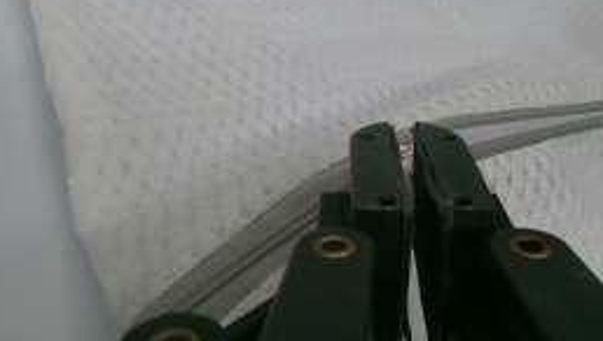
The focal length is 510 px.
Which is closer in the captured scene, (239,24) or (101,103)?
(101,103)

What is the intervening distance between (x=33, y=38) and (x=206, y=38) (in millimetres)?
54

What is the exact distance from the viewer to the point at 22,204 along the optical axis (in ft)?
0.429

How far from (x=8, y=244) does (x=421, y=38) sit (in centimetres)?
18.7

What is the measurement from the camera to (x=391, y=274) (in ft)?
0.266

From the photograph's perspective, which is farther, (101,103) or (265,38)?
(265,38)

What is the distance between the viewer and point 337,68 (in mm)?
198

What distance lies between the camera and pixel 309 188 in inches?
5.83

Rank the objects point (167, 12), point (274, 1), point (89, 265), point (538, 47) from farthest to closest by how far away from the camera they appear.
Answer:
point (538, 47)
point (274, 1)
point (167, 12)
point (89, 265)

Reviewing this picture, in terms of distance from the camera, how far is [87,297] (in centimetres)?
12.1

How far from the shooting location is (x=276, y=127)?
0.557 feet

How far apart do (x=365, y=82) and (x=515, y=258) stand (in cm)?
13.6

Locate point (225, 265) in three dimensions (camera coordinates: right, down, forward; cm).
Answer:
(-1.7, 2.1, 11.9)

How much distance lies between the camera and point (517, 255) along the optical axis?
0.068 m

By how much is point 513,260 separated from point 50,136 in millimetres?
123

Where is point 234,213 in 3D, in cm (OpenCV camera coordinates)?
(-1.7, 1.1, 13.4)

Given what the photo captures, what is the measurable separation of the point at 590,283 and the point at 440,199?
0.084 feet

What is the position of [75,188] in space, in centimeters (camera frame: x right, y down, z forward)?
(-5.2, 0.4, 12.4)

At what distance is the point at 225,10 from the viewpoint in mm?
197

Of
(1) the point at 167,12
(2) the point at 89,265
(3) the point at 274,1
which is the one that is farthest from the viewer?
(3) the point at 274,1

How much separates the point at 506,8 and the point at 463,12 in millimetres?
43

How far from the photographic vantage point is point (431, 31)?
0.800 feet

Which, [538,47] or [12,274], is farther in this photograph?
[538,47]
